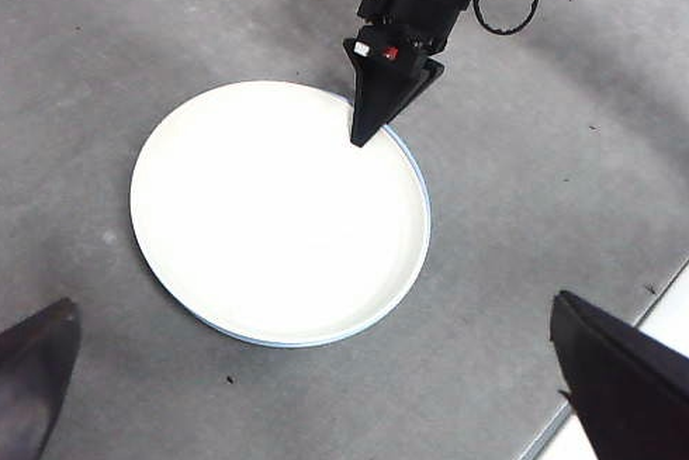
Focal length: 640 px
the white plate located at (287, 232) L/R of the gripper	Left
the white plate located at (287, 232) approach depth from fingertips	0.310m
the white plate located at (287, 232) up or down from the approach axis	Down
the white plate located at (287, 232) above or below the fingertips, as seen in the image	Above
